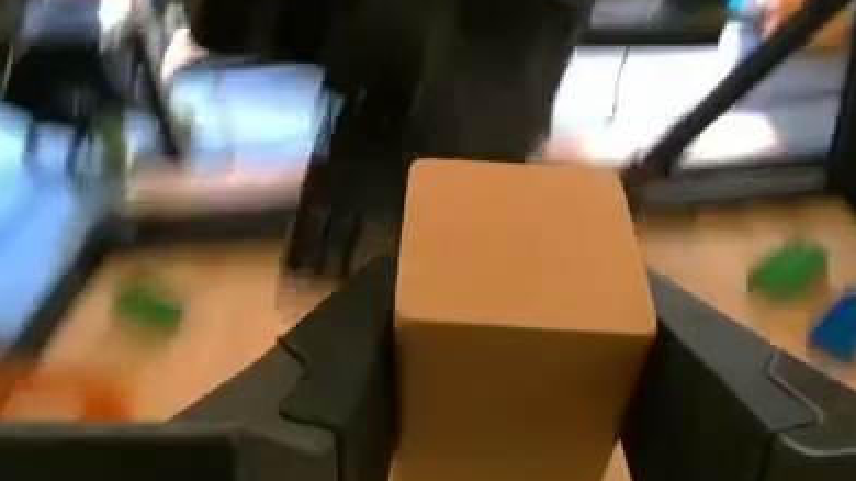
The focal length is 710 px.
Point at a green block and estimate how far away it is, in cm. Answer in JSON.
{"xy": [791, 271], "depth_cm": 60.2}
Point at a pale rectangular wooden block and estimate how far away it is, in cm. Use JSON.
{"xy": [521, 310], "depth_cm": 8.2}
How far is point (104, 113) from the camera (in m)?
2.637
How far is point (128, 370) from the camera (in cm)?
59.0
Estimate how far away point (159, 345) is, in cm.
61.1
